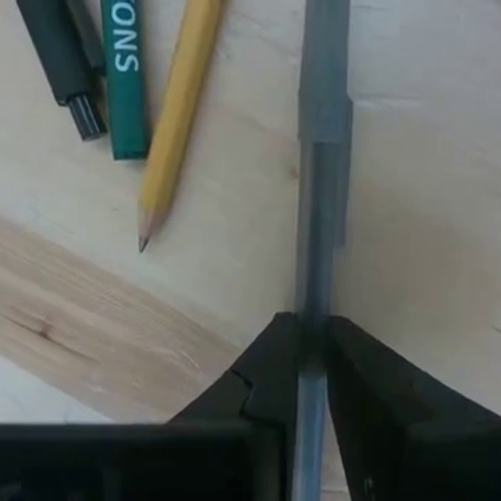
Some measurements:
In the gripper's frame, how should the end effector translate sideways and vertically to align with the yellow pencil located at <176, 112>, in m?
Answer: Move 0.030 metres left and 0.050 metres up.
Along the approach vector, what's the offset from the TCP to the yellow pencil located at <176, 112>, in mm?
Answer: Roughly 7 millimetres.
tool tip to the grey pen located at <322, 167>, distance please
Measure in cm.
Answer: roughly 3.9 centimetres
